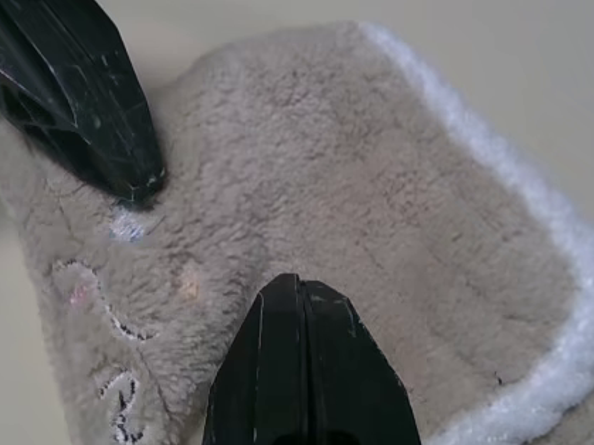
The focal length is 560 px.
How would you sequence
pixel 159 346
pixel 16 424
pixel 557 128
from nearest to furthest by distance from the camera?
pixel 159 346, pixel 16 424, pixel 557 128

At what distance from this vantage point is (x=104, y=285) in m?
0.118

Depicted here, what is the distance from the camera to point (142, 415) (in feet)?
0.339

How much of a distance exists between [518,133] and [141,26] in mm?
165

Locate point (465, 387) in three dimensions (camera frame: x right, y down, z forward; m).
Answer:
(0.034, 0.033, 0.114)

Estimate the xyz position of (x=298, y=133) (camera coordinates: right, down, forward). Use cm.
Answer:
(0.0, -2.2, 14.3)

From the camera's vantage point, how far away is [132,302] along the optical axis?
0.378ft

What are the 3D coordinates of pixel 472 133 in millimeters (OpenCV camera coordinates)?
(43, -22, 144)

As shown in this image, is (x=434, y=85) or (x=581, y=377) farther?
(x=434, y=85)

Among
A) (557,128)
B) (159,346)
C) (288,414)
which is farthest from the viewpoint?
(557,128)

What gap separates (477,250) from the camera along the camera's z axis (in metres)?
0.130

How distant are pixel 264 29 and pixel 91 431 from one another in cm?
19.9

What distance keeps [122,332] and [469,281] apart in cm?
7.6

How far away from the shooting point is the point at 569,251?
0.126 metres

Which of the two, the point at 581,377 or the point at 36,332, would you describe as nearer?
the point at 581,377

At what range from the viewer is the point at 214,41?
0.242 meters

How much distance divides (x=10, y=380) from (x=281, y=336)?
93 millimetres

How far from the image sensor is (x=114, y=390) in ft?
0.349

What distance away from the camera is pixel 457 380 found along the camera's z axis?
0.378ft

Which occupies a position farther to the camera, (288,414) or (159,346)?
(159,346)

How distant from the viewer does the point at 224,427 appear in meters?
0.078

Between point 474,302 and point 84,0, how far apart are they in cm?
11.3
